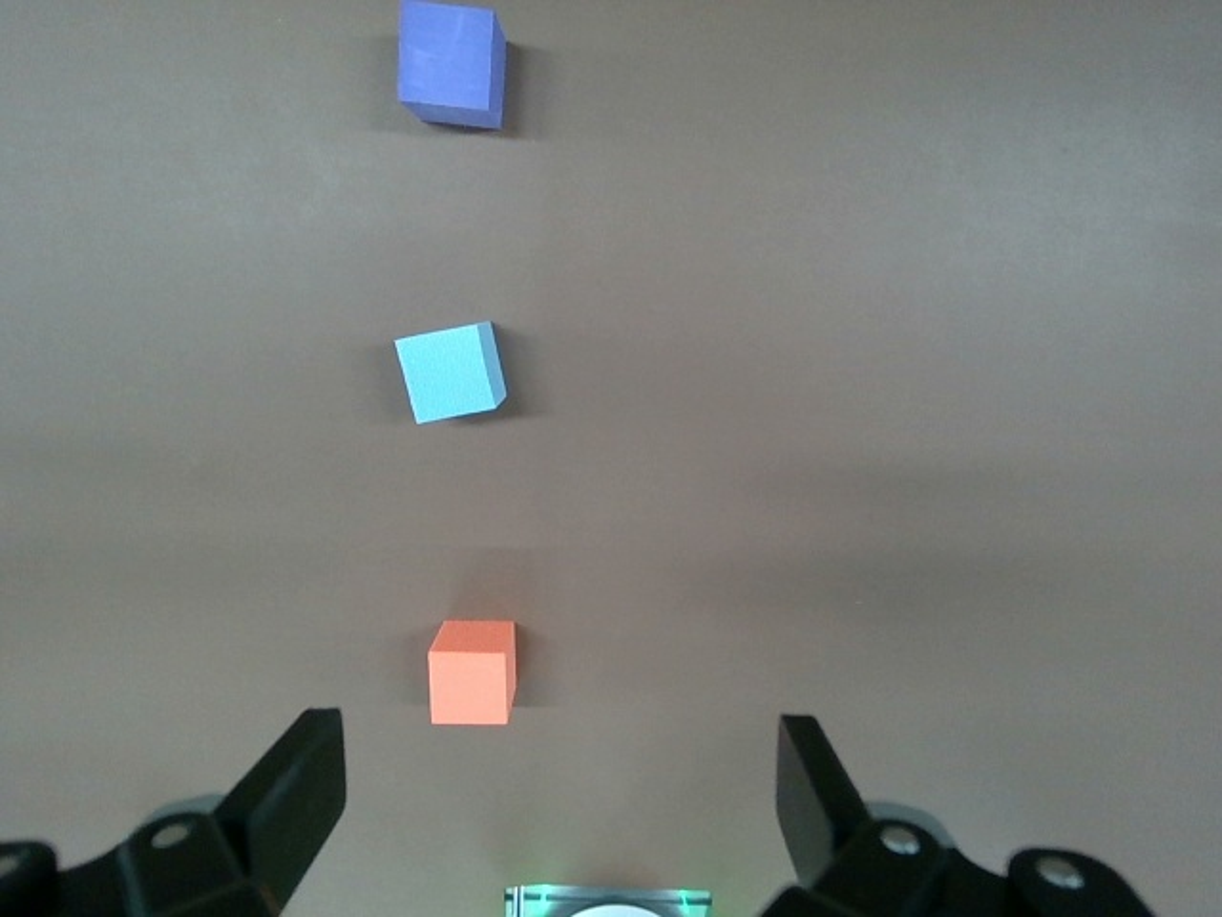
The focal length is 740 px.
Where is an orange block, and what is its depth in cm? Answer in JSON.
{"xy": [472, 654], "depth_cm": 57.4}
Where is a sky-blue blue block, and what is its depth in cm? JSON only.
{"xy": [451, 367], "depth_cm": 51.7}
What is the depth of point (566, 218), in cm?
55.5
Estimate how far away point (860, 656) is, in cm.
64.0
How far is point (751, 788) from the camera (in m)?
0.669
